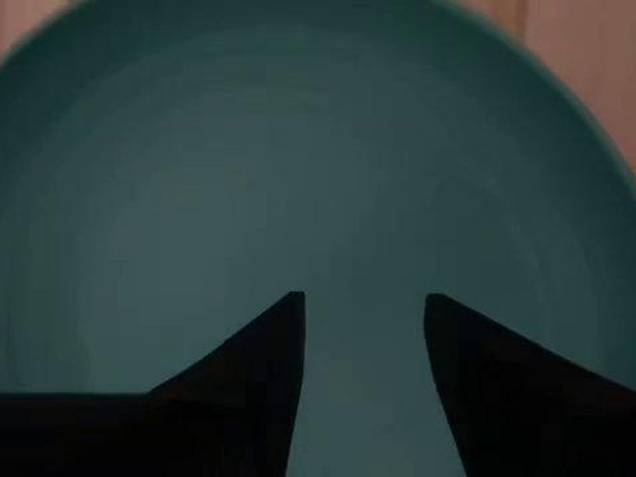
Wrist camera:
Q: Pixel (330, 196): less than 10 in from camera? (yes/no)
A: yes
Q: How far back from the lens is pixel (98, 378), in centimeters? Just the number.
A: 18
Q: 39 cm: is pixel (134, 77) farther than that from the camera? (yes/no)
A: no
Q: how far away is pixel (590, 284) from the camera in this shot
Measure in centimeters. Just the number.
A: 14
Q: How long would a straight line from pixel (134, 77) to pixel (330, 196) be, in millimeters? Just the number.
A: 83
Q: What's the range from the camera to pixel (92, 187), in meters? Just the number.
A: 0.17
